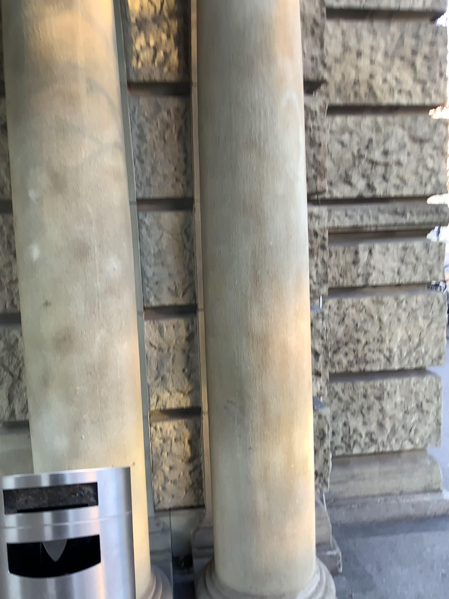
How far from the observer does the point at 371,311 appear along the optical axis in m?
2.92

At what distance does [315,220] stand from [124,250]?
1.41 meters

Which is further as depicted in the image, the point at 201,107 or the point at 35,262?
the point at 201,107

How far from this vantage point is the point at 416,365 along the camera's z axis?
9.83 ft

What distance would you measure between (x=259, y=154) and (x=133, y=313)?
0.72 meters

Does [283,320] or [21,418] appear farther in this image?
[21,418]

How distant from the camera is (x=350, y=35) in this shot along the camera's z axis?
272cm

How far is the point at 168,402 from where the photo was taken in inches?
95.9

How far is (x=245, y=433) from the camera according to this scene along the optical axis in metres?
1.81

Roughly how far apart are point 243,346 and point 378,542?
1.79 meters

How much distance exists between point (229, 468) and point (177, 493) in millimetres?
755

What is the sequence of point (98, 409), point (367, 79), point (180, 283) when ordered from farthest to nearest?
point (367, 79) > point (180, 283) > point (98, 409)

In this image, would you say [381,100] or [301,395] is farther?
[381,100]

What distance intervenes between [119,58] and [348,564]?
2.63 meters

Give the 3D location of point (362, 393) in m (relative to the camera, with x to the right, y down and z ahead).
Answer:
(0.84, 0.60, 2.98)

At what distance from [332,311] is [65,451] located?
5.65 ft

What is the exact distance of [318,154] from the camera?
111 inches

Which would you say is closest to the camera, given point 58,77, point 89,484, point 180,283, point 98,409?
point 89,484

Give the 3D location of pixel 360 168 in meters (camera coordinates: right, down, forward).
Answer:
(0.78, -0.71, 2.82)

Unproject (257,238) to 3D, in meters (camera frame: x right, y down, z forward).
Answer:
(0.12, -0.19, 1.72)

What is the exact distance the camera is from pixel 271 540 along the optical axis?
184 centimetres

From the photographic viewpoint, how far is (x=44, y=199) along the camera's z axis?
1631 mm

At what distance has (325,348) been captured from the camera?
9.53 ft
